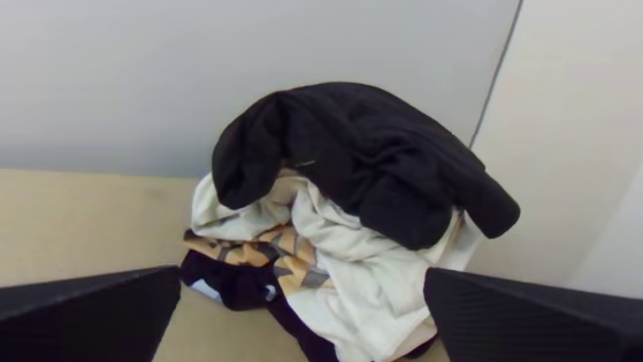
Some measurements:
**Question:** How far is it from the point at [69, 233] over to the point at [166, 191] (centimeters)?
**Answer:** roughly 15.4 centimetres

**Question:** Give me the range from the camera to the point at [254, 138]. (Unit: centimeters)
**Answer:** Close to 29.0 centimetres.

**Question:** Taking depth into account, what's the distance between the point at [365, 167] and the point at [537, 102] (centimeters)?
**Answer:** Around 66.5 centimetres.

**Question:** how far apart the point at [380, 25] and the point at [420, 305]
(Unit: centimeters)
**Answer:** approx 44.3 centimetres

**Question:** Which is farther from the spot the photo was taken from, the point at [537, 102] or the point at [420, 305]?
**Answer:** Looks like the point at [537, 102].

